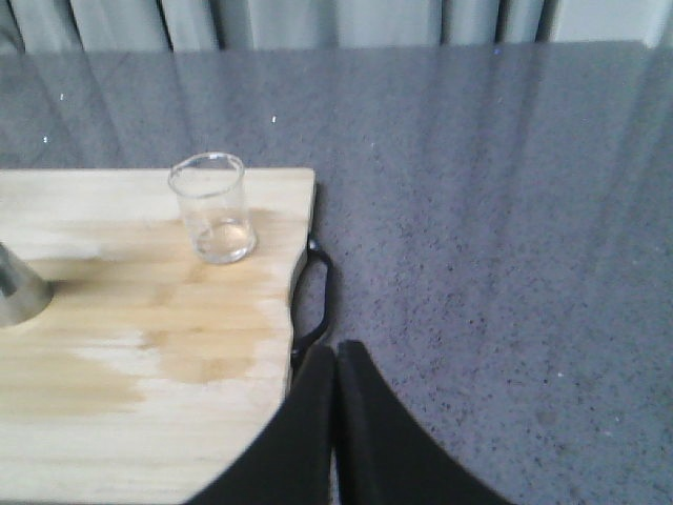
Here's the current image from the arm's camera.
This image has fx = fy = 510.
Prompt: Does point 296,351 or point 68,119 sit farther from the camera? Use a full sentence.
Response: Of point 296,351 and point 68,119, the more distant from the viewpoint is point 68,119.

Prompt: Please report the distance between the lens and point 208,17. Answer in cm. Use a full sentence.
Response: In this image, the depth of point 208,17 is roughly 68.9 cm.

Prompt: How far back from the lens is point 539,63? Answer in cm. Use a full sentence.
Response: The camera is separated from point 539,63 by 63.2 cm.

